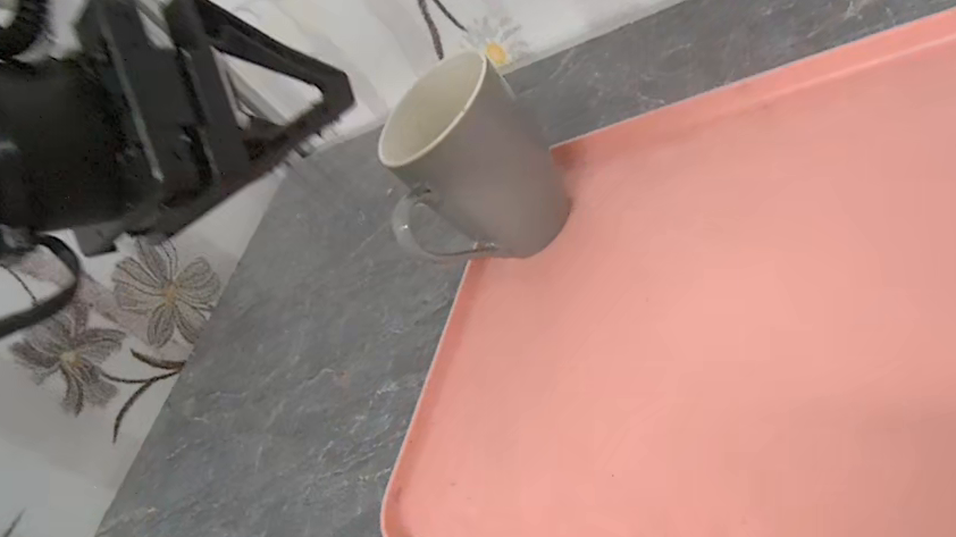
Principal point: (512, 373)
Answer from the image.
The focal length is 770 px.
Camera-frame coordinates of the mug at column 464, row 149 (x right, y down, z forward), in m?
(-0.046, -0.107, 0.414)
